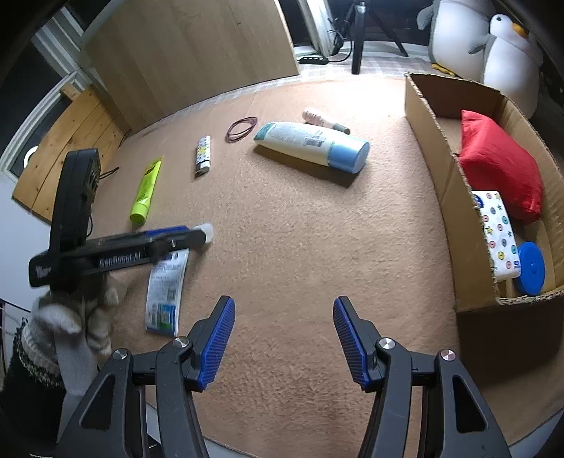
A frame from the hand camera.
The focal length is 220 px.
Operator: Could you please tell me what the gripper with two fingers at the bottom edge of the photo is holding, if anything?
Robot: Nothing, it is empty
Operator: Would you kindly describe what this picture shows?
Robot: A brown table holds several tubes, a bottle and a dark looped band, with an open cardboard box on the right, a second black gripper device on the left, and two penguin figures in the background.
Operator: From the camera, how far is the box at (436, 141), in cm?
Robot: 13.9
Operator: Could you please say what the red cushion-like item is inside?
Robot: The cardboard box
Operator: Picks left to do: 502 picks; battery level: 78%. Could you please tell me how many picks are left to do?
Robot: There are 502 picks left to do.
